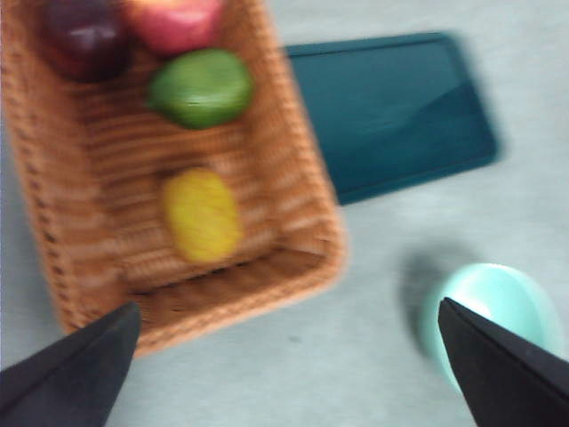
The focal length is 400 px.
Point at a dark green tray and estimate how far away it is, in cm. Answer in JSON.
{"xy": [397, 117], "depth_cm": 42.3}
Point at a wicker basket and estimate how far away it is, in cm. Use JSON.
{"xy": [93, 153], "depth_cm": 31.1}
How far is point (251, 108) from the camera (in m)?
0.340
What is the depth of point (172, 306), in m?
0.275
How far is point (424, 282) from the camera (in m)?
0.392
